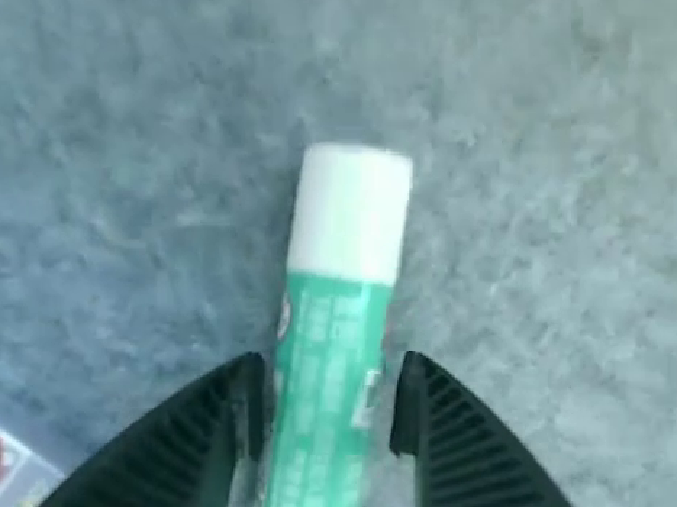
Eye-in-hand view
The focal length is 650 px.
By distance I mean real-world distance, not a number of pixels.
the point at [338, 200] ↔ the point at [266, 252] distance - 0.9 inches
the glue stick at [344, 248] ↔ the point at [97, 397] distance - 2.2 inches
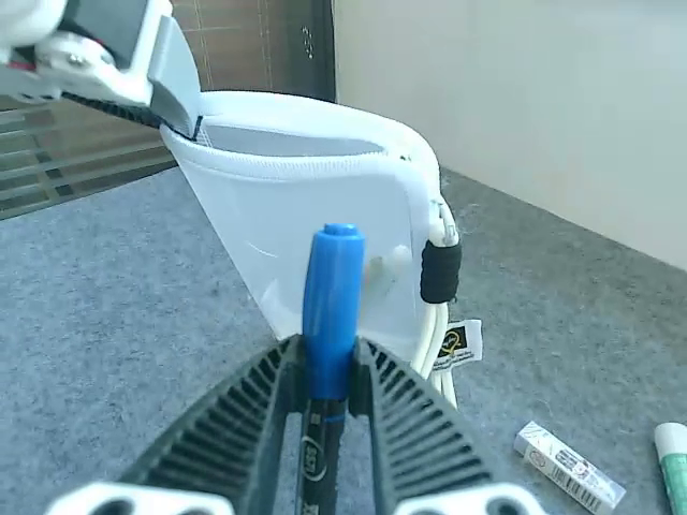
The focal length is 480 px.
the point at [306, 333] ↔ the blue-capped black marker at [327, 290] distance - 0.5 inches
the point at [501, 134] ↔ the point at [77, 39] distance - 18.8 inches
